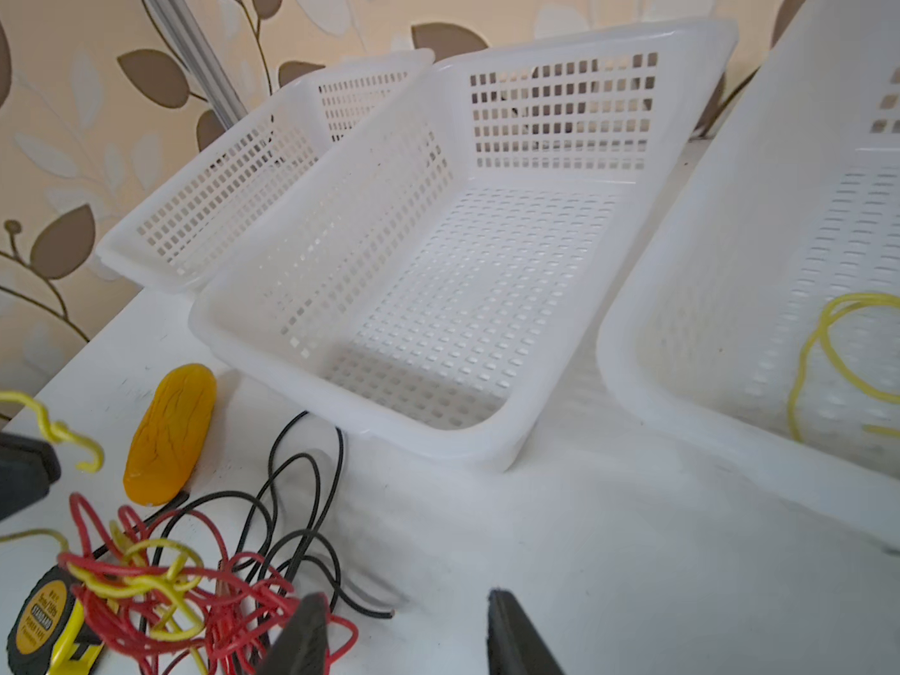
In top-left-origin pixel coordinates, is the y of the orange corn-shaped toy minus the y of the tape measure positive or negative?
Negative
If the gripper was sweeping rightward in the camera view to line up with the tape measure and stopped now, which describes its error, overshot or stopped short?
Overshot
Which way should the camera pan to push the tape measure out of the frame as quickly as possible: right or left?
Right
